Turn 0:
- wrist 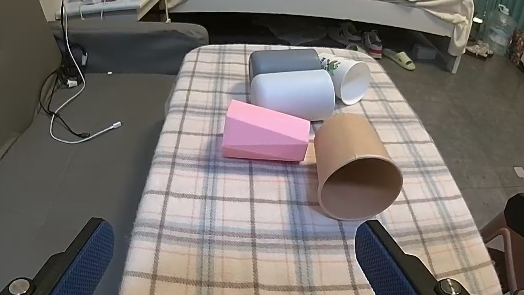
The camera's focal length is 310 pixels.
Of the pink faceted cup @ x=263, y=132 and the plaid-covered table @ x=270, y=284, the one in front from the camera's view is the plaid-covered table.
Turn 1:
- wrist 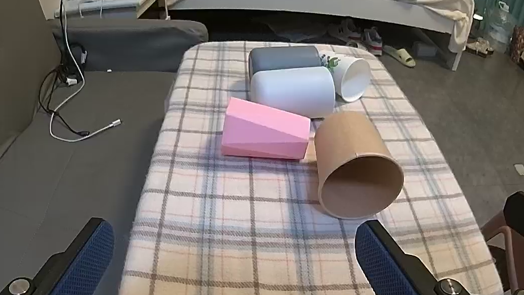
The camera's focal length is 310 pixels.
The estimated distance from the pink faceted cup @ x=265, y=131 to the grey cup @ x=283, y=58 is 15.1 cm.
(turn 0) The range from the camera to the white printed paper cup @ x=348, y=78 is 44.4 cm.
